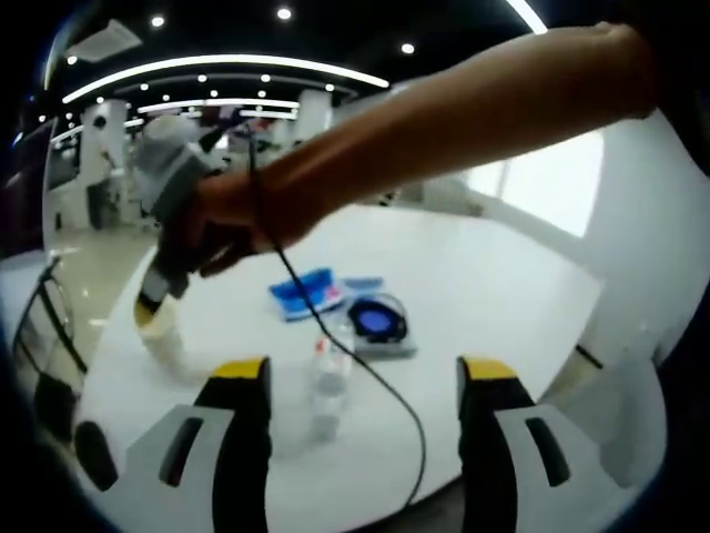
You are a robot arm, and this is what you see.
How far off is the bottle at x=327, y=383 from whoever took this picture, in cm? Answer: ~27.6cm
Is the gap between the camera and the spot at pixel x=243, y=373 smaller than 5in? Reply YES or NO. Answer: YES
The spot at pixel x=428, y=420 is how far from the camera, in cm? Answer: ~25.0cm
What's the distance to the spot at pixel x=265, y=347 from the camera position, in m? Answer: ~0.318m
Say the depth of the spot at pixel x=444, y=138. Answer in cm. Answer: ~11.2cm
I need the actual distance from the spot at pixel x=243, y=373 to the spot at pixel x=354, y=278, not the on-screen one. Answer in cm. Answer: ~43.2cm
